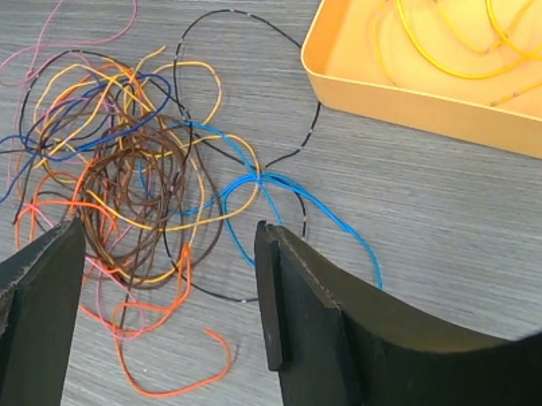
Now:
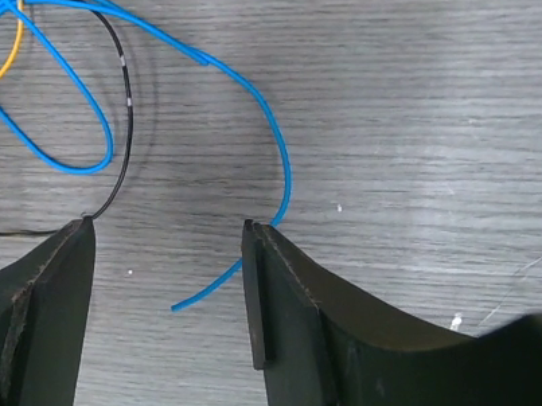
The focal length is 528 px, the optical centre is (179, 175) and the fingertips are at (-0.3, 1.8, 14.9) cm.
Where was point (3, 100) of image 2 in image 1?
[233, 224]
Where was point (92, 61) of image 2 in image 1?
[286, 215]
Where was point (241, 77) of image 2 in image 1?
[364, 242]
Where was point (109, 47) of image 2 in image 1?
[297, 211]
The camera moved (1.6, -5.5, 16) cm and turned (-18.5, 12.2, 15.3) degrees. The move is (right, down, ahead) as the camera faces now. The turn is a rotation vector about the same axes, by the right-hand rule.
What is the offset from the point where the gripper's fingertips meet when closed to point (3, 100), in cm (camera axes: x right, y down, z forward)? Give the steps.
Same point in image 1: (233, 224)
Lens distortion: small
Without the rotation = (233, 224) rotated by (18.5, -12.2, -15.3) degrees = (108, 51)
Disparity in x = 108 - 3 = 105 px
Pixels from centre = 108 - 179 = -71 px
Depth = (focal length × move right - pixels from centre × move ahead) / disparity = (528 × 1.6 - (-71) × 16) / 105 = (844.8 - (-1136)) / 105 = 1980.8 / 105 = 18.9 cm
Right of the camera = (x - centre x) × depth / focal length = (3 - 179) × 18.9 / 528 = -6.3 cm
Down from the camera = (y - centre y) × depth / focal length = (100 - 175) × 18.9 / 528 = -2.7 cm
From the fingertips = (right, down, depth) - fingertips = (-6.3, -2.7, 18.9) - (-0.3, 1.8, 14.9) = (-6.0, -4.5, 4.0) cm
Between the fingers? no
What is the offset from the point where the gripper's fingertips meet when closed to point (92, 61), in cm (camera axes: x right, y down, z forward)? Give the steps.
Same point in image 1: (286, 215)
Lens distortion: small
Without the rotation = (286, 215) rotated by (18.5, -12.2, -15.3) degrees = (158, 29)
Disparity in x = 158 - 92 = 66 px
Pixels from centre = 158 - 179 = -21 px
Depth = (focal length × move right - pixels from centre × move ahead) / disparity = (528 × 1.6 - (-21) × 16) / 66 = (844.8 - (-336)) / 66 = 1180.8 / 66 = 17.9 cm
Right of the camera = (x - centre x) × depth / focal length = (92 - 179) × 17.9 / 528 = -2.9 cm
Down from the camera = (y - centre y) × depth / focal length = (61 - 175) × 17.9 / 528 = -3.9 cm
From the fingertips = (right, down, depth) - fingertips = (-2.9, -3.9, 17.9) - (-0.3, 1.8, 14.9) = (-2.6, -5.7, 3.0) cm
Between the fingers? no
